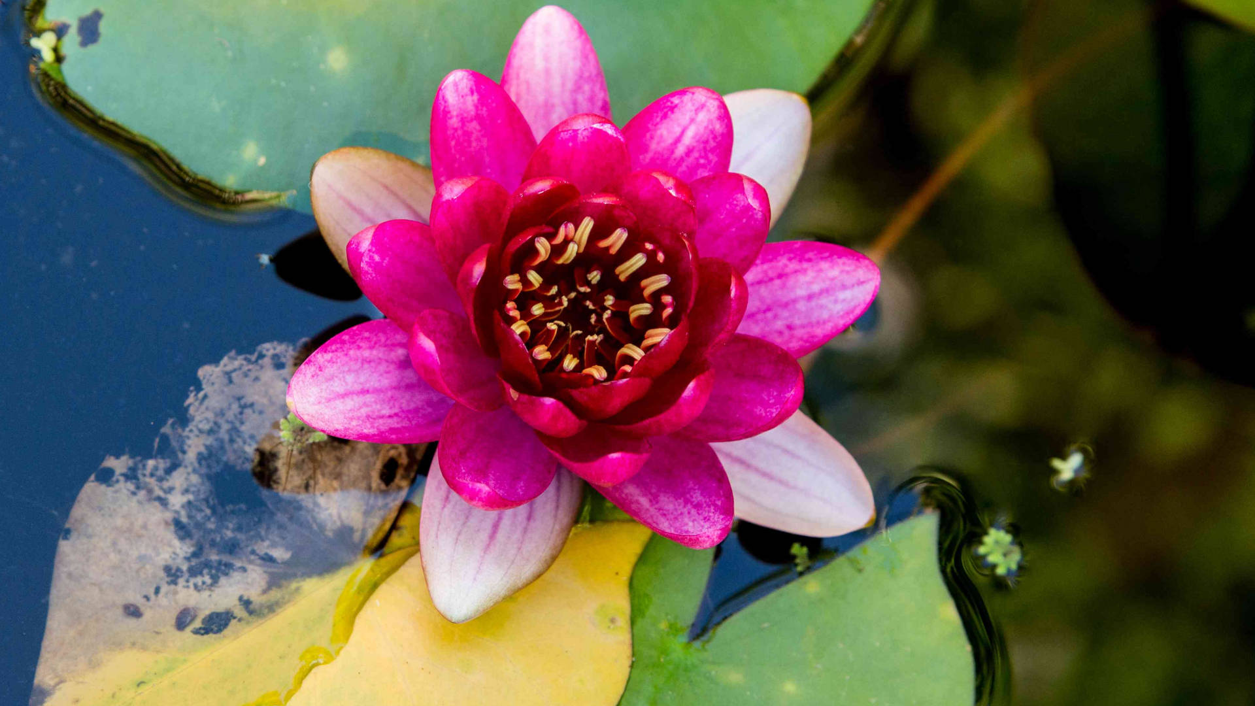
Edge to edge, the magenta petal near (x=367, y=388) spans 2 centimeters.
The breadth of the white petal near (x=489, y=544) is about 3 centimeters.
The camera is separated from the magenta petal near (x=367, y=388) by 14 centimeters.
